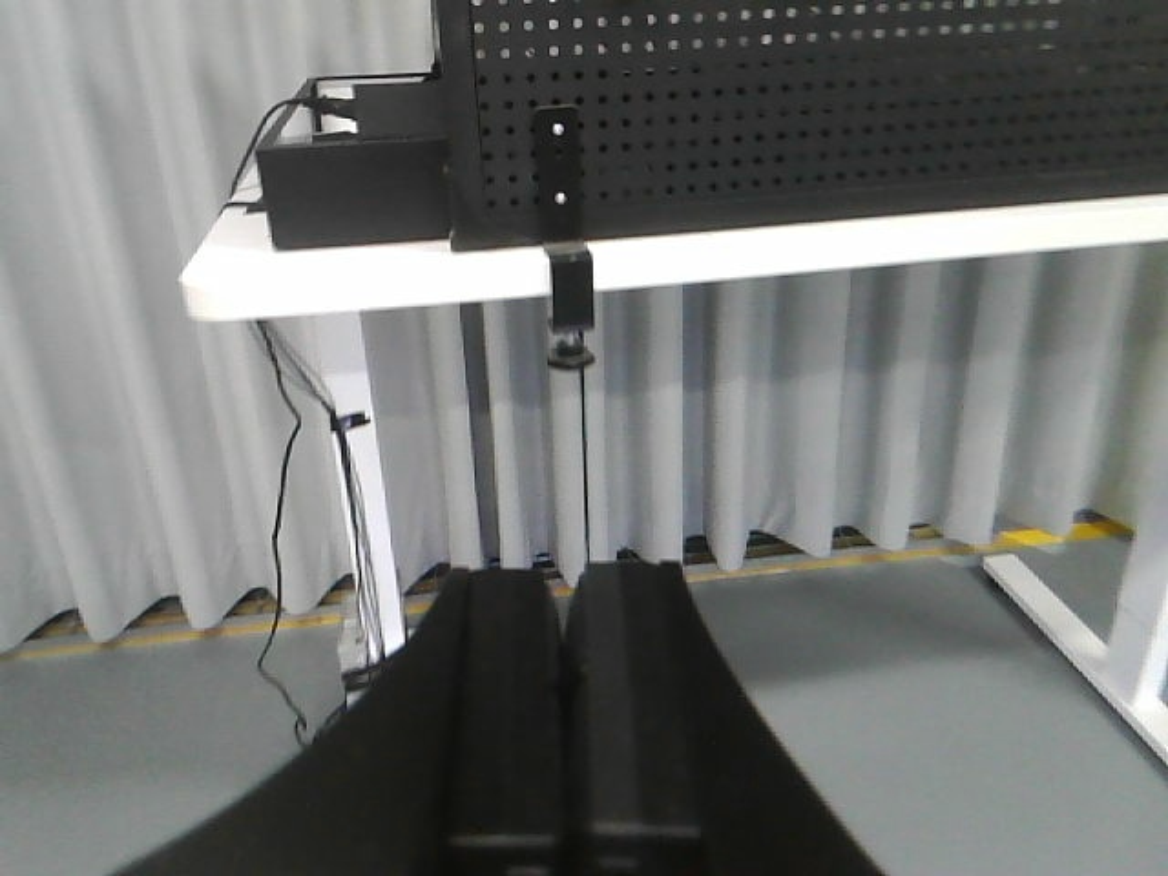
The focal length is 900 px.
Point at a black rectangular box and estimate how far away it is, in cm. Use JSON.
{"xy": [347, 174], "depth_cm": 63.2}
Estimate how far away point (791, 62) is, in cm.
61.4
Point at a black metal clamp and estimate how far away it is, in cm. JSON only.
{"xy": [572, 302], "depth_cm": 62.5}
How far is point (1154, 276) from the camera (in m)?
1.542
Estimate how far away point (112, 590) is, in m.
1.509
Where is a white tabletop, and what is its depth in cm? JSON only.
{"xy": [822, 241], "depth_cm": 64.9}
